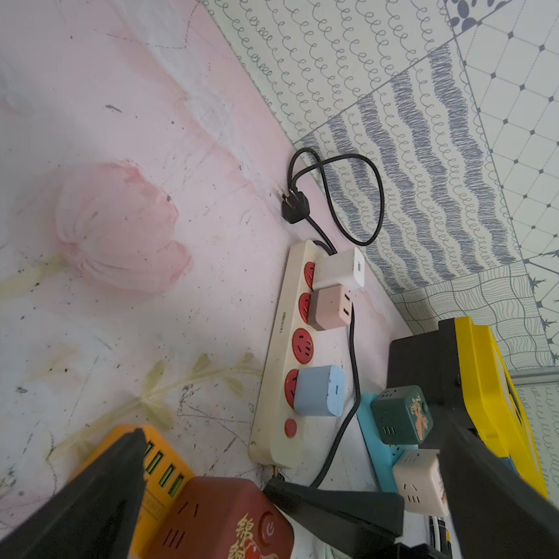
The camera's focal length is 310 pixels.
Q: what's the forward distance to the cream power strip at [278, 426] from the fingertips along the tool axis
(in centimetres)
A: about 14.0 cm
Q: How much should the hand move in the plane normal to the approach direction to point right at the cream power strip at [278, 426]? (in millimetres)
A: 16 mm left; 166 mm down
